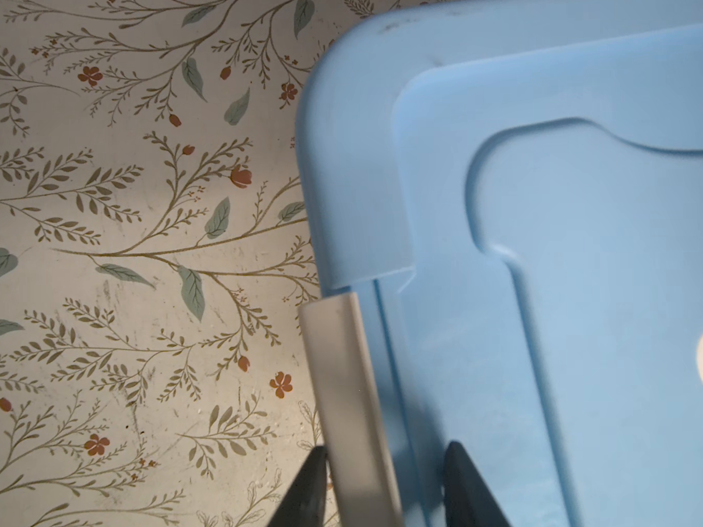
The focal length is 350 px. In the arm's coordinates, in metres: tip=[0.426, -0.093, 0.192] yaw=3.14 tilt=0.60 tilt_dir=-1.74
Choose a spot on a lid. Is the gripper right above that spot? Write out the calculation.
Lid: at (593, 164)
Going straight down, the gripper lands at: (381, 467)
Gap right in the image ≈ 0.066 m
Gap up in the image ≈ 0.080 m
Image right, in the arm's axes = (cos(yaw), sin(yaw)) = (cos(3.14), sin(3.14)) = (-1.000, 0.002)
Image up, in the arm's axes = (-sin(yaw), cos(yaw)) = (-0.002, -1.000)
Move = gap right · image right + gap up · image up = 0.066 · (-1.000, 0.002) + 0.080 · (-0.002, -1.000) = (-0.066, -0.080) m
Target = tip + move = (0.426, -0.093) + (-0.066, -0.080) = (0.360, -0.173) m
Distance to move = √((-0.066)² + (-0.080)²) = 0.104 m
Lined up (within 0.02 m)? 0.104 ≥ 0.02, so no
